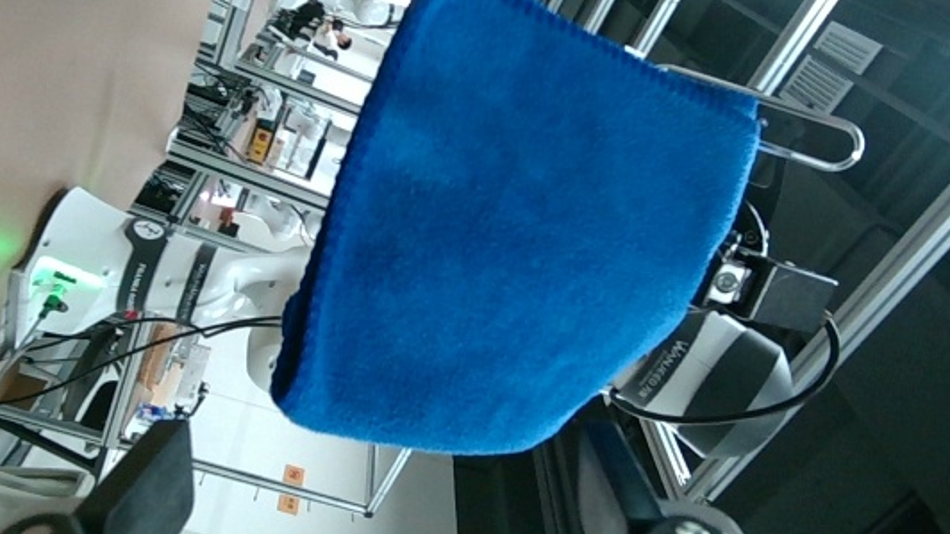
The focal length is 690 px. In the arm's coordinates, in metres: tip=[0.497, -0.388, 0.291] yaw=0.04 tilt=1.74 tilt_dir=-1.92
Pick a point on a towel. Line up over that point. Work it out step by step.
Towel: pixel (515, 231)
Spot straight below the gripper: left of the picture
Offset right in the picture ≈ 0.058 m
Offset up in the picture ≈ -0.025 m
Picture right, in the arm's axes = (cos(yaw), sin(yaw)) = (cos(0.04), sin(0.04)) = (0.999, 0.040)
Picture up, in the arm's axes = (-sin(yaw), cos(yaw)) = (-0.040, 0.999)
Move = offset right * picture right + offset up * picture up = 0.058 * (0.999, 0.040) + (-0.025) * (-0.040, 0.999) = (0.059, -0.023) m
Goal = tip + move = (0.497, -0.388) + (0.059, -0.023) = (0.556, -0.411) m
Distance to move = sqrt(0.059^2 + (-0.023)^2) = 0.063 m
Already lined up (within 0.02 m)? 0.063 >= 0.02, so no
